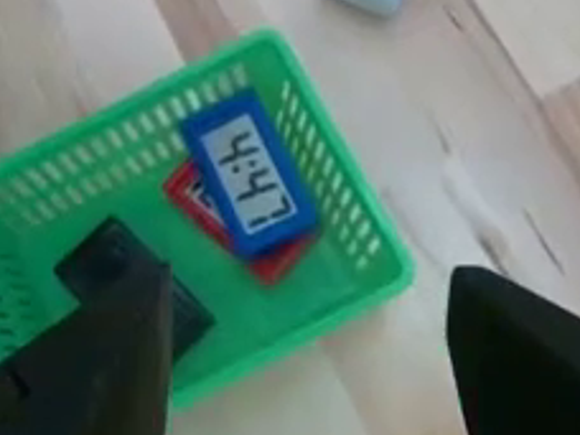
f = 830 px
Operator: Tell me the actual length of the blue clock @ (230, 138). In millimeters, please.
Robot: roughly 62 millimeters
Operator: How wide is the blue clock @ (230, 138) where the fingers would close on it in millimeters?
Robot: roughly 34 millimeters
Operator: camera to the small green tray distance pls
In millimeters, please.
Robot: roughly 346 millimeters
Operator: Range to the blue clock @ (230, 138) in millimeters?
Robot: roughly 338 millimeters
